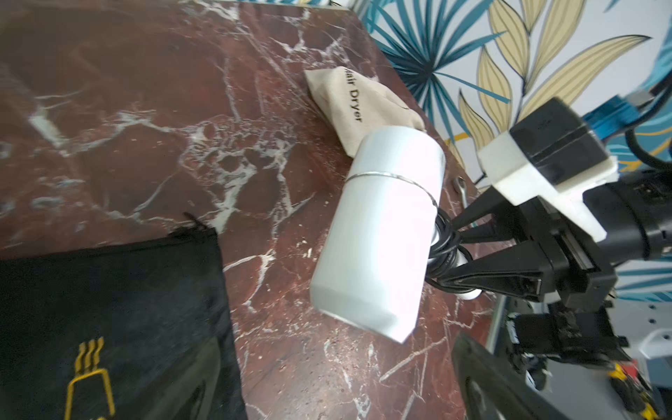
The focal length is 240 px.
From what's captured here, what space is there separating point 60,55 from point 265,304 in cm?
32.2

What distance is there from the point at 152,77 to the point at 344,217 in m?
0.308

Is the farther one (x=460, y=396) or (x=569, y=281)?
(x=460, y=396)

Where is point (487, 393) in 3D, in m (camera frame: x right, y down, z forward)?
(0.048, 0.055, 0.075)

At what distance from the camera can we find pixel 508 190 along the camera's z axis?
13.7 centimetres

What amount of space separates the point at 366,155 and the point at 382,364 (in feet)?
0.870

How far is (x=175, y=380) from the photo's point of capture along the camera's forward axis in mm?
71

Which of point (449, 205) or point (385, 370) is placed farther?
point (449, 205)

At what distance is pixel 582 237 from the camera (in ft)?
0.512

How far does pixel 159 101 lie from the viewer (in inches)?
10.86

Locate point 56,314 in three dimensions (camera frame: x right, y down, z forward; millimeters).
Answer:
(-209, 74, 175)

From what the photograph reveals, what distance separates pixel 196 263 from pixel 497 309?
1.752 feet

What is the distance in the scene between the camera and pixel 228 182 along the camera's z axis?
0.932 feet

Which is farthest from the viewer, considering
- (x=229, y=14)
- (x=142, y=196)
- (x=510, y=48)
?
(x=510, y=48)

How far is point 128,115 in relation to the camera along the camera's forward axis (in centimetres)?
25.4

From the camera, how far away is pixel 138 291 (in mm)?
203

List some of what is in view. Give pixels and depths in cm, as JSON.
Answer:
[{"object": "white dryer", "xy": [381, 236], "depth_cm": 12.6}]

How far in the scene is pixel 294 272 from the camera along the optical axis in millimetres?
286
